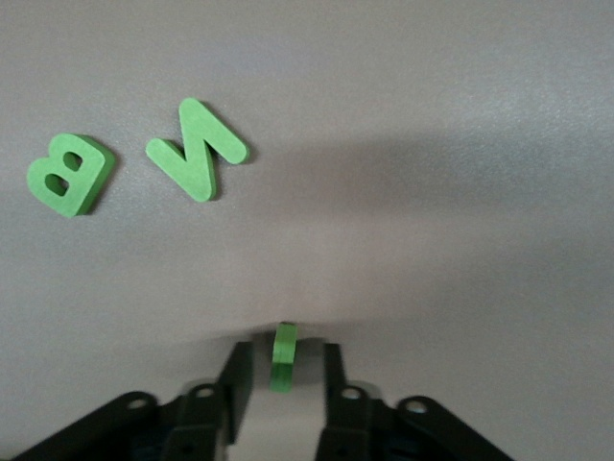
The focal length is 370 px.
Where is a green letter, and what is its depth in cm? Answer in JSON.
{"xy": [284, 355], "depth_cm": 14.6}
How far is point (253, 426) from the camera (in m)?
0.17
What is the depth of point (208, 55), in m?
0.14
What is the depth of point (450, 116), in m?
0.15
